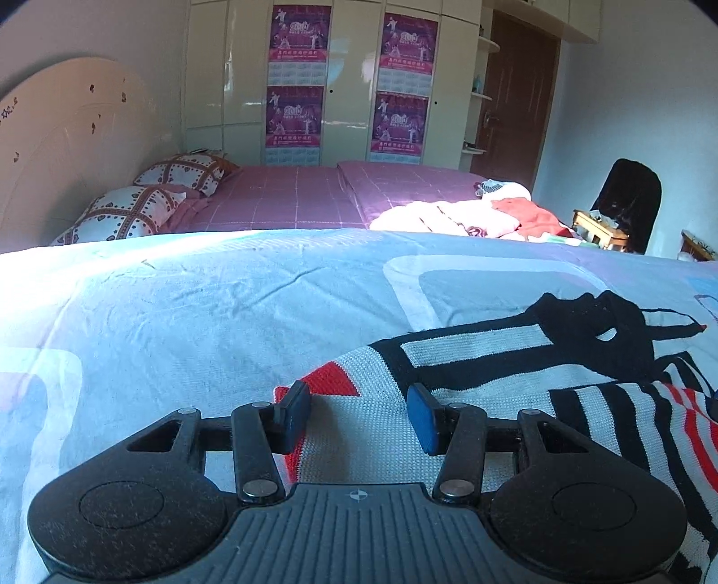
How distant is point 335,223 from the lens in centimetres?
112.6

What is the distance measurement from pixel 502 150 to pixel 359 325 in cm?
349.3

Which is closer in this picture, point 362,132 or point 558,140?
point 362,132

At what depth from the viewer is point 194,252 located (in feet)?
0.919

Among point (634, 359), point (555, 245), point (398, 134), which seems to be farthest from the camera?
point (398, 134)

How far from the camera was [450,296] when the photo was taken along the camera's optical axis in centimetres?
25.9

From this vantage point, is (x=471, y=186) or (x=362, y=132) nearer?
(x=471, y=186)

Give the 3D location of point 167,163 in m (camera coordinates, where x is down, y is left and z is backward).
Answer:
(-0.702, 0.904, -1.282)

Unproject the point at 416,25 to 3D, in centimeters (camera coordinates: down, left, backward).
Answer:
(-206.0, -40.1, -173.0)

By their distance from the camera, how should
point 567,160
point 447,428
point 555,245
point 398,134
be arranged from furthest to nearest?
1. point 567,160
2. point 398,134
3. point 555,245
4. point 447,428

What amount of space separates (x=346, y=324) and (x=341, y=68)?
238.7cm

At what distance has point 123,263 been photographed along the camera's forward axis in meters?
0.255

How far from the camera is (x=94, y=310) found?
7.81 inches

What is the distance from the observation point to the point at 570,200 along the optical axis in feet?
9.194

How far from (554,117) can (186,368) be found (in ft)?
13.040

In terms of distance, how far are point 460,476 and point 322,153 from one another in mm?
2497

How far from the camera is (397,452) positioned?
13.1 centimetres

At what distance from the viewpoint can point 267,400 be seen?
0.542 ft

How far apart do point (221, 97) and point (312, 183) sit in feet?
3.906

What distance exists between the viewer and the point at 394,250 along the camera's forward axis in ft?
1.021

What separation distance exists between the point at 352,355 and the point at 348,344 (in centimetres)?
1.8

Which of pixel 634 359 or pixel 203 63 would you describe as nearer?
pixel 634 359

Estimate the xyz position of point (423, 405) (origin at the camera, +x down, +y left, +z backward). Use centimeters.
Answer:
(3.4, -2.3, -12.0)
